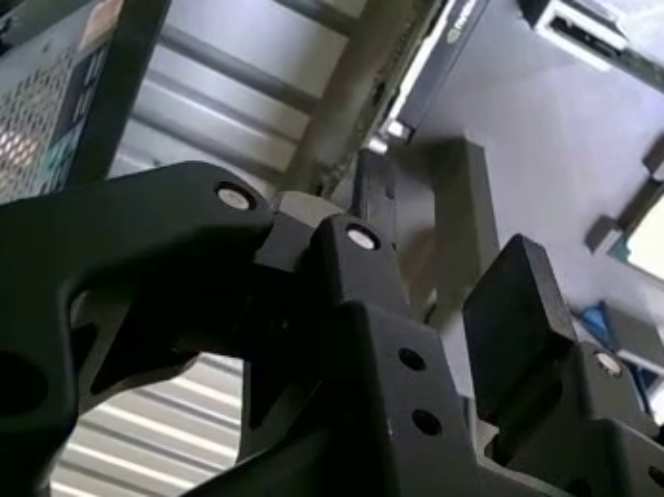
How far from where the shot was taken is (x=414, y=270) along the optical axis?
366 millimetres

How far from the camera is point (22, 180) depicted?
281mm

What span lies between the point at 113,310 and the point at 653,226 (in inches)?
11.43

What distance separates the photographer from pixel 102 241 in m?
0.09

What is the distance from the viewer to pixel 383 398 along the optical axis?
0.08 metres

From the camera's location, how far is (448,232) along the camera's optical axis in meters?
0.28

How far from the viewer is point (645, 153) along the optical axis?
326mm

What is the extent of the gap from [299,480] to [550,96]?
276 mm

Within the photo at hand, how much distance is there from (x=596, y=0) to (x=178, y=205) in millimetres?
248

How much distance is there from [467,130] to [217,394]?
210 mm

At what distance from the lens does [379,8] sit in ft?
1.01

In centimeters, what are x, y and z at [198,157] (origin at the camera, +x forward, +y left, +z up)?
(35.7, 6.0, 4.2)

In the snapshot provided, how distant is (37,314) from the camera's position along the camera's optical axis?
75 mm

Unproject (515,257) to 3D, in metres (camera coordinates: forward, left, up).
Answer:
(0.145, -0.036, -0.002)

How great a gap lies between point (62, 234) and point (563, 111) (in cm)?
27.3

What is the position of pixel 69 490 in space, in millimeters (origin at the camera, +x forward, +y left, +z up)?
(486, 161, -150)

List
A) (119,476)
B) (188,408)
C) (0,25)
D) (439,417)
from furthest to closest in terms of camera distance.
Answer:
1. (119,476)
2. (188,408)
3. (0,25)
4. (439,417)

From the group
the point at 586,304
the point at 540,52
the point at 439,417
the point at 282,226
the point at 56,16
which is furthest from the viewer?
the point at 586,304

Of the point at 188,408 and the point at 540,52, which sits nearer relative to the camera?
the point at 540,52

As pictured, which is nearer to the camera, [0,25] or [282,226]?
[282,226]

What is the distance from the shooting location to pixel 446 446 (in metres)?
0.07

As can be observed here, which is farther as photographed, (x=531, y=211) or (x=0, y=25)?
(x=531, y=211)
